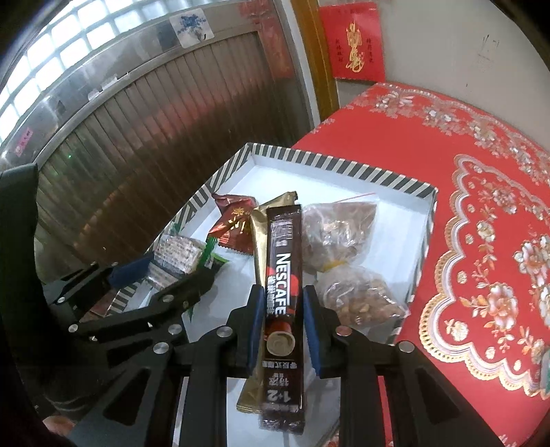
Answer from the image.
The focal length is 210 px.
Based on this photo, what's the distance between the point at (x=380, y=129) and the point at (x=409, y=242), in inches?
8.2 in
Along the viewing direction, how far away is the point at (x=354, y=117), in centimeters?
30.9 cm
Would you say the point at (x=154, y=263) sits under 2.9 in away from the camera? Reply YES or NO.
NO
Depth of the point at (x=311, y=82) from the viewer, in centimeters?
50.0 cm
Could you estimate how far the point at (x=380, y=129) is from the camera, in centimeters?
27.3 cm
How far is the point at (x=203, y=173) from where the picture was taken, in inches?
16.9 in
